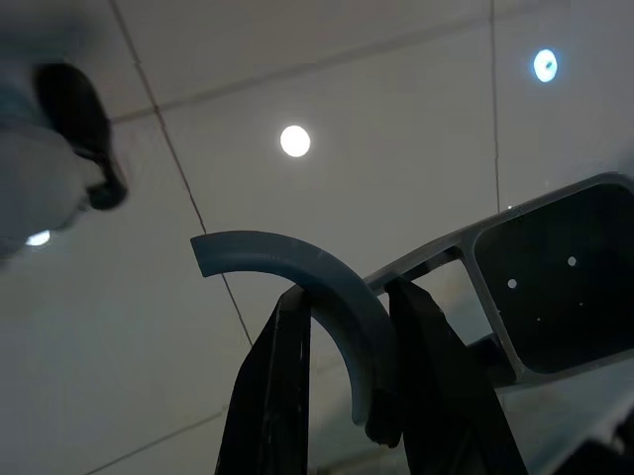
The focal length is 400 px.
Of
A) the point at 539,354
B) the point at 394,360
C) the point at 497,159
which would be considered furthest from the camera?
the point at 497,159

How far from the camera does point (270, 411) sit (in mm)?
67

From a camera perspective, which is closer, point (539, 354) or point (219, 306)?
point (539, 354)

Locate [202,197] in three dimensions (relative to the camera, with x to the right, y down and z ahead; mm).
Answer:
(-161, -49, 558)

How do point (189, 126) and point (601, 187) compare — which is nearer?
point (601, 187)

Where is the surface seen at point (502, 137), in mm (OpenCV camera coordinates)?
(332, -172, 724)

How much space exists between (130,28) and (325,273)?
1.706ft

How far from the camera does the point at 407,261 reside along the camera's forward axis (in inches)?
5.53

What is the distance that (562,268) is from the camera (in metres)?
0.120

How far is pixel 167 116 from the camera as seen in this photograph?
0.518 metres

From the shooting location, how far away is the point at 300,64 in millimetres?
564

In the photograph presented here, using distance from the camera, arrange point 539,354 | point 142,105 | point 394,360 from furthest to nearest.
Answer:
point 142,105 → point 539,354 → point 394,360

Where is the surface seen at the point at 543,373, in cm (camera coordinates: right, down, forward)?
(6.7, 4.2, 11.9)

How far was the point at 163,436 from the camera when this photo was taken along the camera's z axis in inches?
25.41

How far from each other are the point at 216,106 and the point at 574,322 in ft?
1.656

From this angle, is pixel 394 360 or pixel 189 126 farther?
pixel 189 126

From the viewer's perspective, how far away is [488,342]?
12.1cm

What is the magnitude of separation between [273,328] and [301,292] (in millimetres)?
13

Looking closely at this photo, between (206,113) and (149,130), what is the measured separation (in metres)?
0.076

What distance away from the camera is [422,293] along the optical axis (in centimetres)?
9.8

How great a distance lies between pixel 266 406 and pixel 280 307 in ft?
0.098

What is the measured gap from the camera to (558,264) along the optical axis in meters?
0.120
